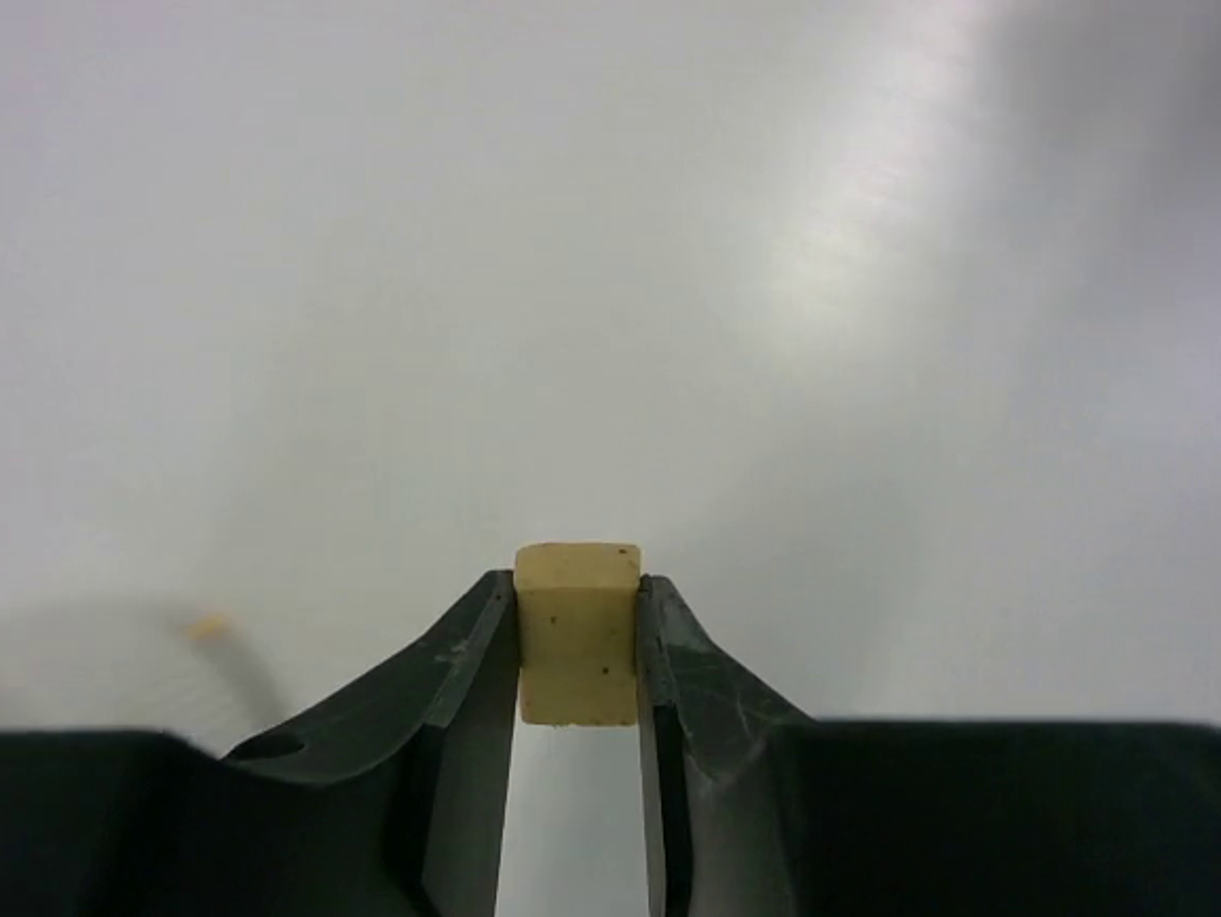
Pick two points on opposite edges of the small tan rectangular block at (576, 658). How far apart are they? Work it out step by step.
Actual span: about 3.1 cm
Edges: (576, 544), (576, 725)
Span in pixels = 725 - 544 = 181 px
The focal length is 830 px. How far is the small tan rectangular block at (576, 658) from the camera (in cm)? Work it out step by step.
Depth = focal length * actual span / span in pixels = 830 * 3.1 / 181 = 14.2 cm
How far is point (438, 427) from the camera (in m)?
0.29
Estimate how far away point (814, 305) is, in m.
0.26
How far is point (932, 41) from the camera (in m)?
0.24
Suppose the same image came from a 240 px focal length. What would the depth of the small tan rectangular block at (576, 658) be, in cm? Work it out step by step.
Depth = focal length * actual span / span in pixels = 240 * 3.1 / 181 = 4.1 cm
